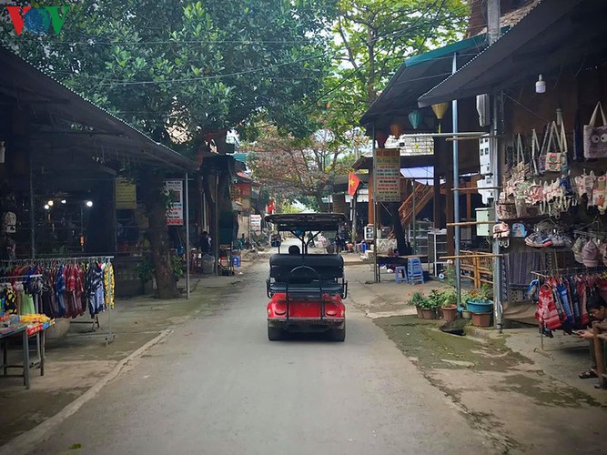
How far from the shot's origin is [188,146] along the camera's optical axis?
16.5 metres

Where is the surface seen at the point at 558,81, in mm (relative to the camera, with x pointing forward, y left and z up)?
(8125, -3812, 2185)

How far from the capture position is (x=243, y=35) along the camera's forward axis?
15.7 metres

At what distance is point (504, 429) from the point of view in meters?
5.29

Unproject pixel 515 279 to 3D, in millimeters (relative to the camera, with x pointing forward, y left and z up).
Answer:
(9812, -3831, -945)

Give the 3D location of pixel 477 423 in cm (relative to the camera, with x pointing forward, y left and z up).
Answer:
(547, -175, -197)

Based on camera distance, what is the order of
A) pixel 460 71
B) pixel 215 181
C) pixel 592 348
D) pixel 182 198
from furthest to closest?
pixel 215 181 → pixel 182 198 → pixel 460 71 → pixel 592 348

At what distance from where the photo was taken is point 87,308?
938cm

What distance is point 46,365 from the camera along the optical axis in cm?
825

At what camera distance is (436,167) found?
62.3 feet

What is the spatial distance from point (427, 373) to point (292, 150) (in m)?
29.8

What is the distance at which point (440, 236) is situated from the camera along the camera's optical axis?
19453 mm

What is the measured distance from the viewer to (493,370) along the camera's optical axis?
7730mm

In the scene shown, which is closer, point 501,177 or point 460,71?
point 460,71

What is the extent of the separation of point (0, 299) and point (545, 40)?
26.1ft

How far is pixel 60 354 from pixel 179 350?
1.94 meters

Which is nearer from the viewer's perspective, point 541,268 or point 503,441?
point 503,441

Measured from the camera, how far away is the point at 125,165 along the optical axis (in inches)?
599

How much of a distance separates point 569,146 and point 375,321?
601 cm

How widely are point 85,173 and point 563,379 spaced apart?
12763 mm

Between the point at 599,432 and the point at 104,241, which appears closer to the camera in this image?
the point at 599,432

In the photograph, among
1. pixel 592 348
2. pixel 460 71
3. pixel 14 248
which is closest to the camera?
pixel 592 348

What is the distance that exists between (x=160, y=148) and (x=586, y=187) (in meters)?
7.91
